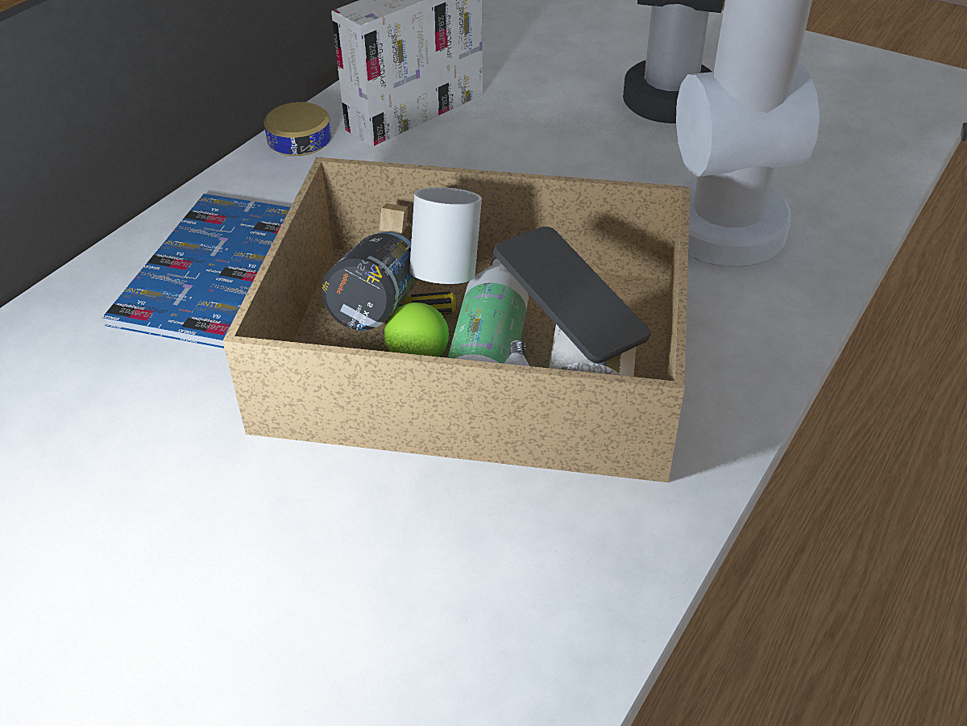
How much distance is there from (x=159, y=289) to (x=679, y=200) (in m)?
0.566

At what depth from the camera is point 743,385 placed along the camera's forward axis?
1033 millimetres

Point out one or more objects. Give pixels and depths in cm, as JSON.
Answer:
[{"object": "block", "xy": [393, 218], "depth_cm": 109.2}, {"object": "book", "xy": [200, 272], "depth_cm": 115.4}]

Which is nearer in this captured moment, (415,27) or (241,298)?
(241,298)

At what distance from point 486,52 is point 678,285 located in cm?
72.5

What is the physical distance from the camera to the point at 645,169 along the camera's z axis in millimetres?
1316

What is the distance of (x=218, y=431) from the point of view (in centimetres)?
99.4

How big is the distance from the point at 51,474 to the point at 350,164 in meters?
0.435

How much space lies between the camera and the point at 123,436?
3.255ft

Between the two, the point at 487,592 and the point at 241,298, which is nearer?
the point at 487,592

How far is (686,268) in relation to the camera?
977 millimetres

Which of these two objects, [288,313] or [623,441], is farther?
[288,313]

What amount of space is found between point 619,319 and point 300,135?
56.4 cm

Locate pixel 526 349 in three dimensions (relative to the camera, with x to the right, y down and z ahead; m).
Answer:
(0.044, -0.014, 1.070)

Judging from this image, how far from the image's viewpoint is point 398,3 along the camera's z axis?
1.289 metres

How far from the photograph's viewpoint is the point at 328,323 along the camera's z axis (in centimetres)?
110.3

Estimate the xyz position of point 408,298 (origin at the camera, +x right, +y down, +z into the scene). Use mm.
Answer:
(-80, -69, 1097)

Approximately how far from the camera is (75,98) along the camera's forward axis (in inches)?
49.82
